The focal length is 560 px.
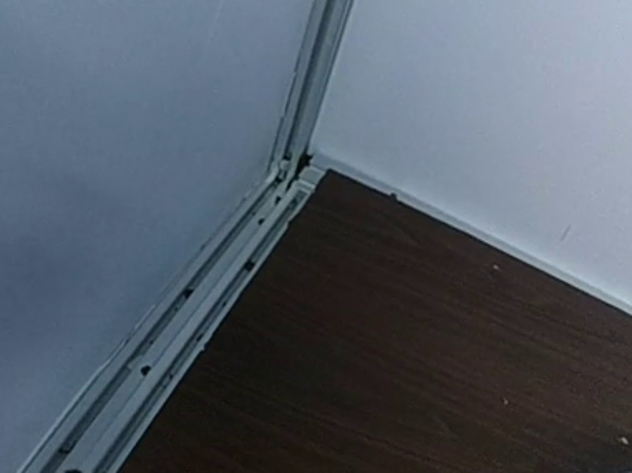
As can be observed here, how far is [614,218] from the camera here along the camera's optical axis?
0.529 meters

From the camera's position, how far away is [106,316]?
36.0 cm

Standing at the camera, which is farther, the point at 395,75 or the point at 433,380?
the point at 395,75

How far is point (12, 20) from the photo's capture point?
173 mm

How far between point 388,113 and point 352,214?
4.56 inches

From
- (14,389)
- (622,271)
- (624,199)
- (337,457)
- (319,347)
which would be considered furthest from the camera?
(622,271)

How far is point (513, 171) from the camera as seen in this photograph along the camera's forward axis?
1.803ft

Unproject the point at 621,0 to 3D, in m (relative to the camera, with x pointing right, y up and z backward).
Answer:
(0.272, 0.209, -0.415)

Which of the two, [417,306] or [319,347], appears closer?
[319,347]

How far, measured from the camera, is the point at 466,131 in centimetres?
54.6

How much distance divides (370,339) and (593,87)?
1.025 ft

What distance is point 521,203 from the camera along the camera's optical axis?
565mm

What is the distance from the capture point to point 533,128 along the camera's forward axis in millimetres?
516

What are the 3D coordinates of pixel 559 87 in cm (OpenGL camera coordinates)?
(23.2, 14.1, -48.2)

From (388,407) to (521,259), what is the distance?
0.256 metres

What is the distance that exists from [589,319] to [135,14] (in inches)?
19.88

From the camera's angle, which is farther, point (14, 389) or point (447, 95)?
point (447, 95)

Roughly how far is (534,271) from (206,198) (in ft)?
1.132

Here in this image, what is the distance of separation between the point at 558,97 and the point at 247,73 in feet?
0.961

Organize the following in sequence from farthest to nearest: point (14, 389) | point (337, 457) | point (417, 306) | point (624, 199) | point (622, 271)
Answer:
point (622, 271), point (624, 199), point (417, 306), point (337, 457), point (14, 389)

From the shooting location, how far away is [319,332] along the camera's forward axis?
43.4 cm

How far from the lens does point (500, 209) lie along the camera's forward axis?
1.900 feet

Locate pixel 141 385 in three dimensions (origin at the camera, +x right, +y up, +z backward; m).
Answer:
(-0.119, -0.102, -0.361)
